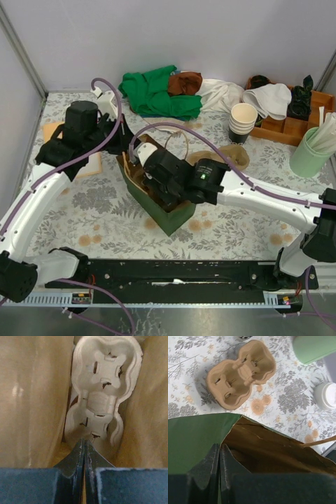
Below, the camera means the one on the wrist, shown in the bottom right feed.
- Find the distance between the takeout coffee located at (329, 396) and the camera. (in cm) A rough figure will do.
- 66 centimeters
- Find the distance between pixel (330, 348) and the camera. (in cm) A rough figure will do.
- 59 centimeters
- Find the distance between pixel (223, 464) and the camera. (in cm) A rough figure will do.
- 10 centimeters
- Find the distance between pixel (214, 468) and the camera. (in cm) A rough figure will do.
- 9 centimeters
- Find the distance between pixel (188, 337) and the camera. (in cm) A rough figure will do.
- 43 centimeters
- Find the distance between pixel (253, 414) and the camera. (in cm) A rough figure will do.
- 51 centimeters
